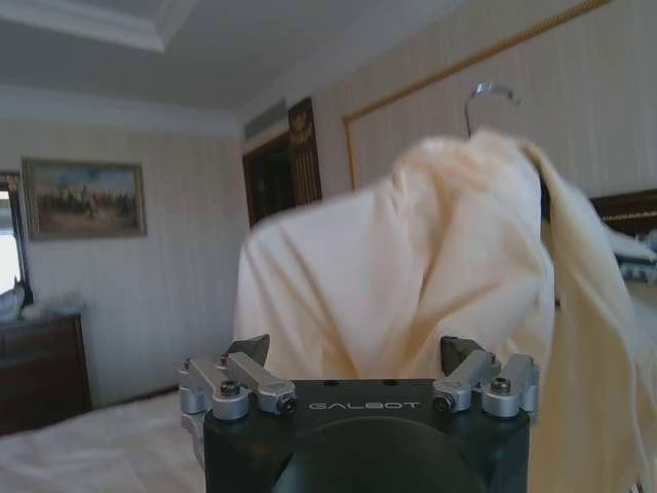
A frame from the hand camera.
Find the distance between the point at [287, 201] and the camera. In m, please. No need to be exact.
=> The point at [287, 201] lies at roughly 3.91 m from the camera.
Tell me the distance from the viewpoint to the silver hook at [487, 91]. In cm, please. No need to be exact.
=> Relative to the camera, the silver hook at [487, 91] sits at a depth of 199 cm.
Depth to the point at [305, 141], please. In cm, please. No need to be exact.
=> The point at [305, 141] is at a depth of 315 cm.
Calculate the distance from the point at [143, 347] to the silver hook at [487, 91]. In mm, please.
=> From the point at [143, 347] to the silver hook at [487, 91] it is 3133 mm.
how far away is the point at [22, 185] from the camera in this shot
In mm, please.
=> Looking through the camera, the point at [22, 185] is about 2901 mm away.
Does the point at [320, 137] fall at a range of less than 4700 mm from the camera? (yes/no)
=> yes
